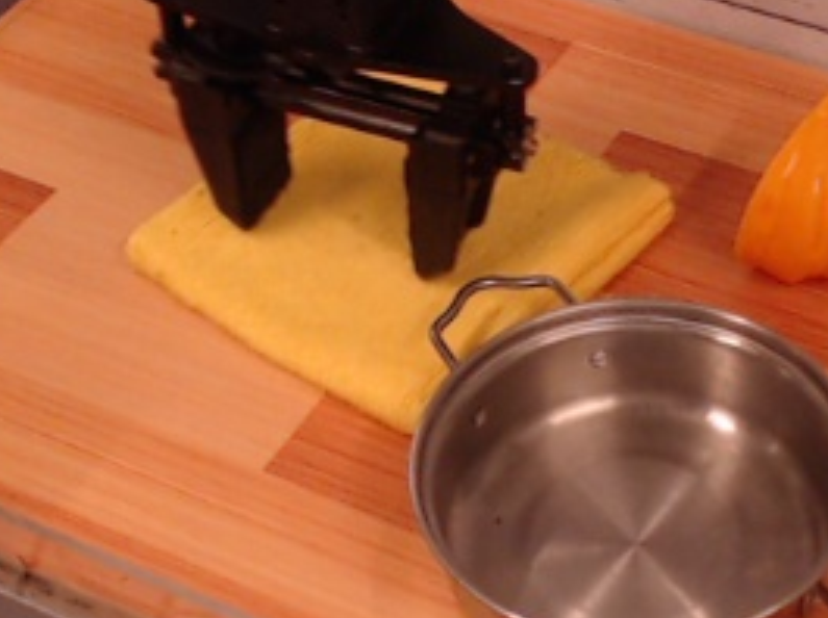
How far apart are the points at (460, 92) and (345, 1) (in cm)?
3.6
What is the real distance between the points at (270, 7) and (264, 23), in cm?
0.8
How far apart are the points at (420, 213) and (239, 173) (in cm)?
5.4
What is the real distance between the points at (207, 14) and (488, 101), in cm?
7.2
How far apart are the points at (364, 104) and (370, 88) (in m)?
0.004
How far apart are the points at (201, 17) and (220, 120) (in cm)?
2.6
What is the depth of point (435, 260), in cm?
48.3
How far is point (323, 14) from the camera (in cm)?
44.6
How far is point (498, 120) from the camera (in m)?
0.458
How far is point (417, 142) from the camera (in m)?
0.456
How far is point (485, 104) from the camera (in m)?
0.460
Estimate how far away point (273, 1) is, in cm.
44.9
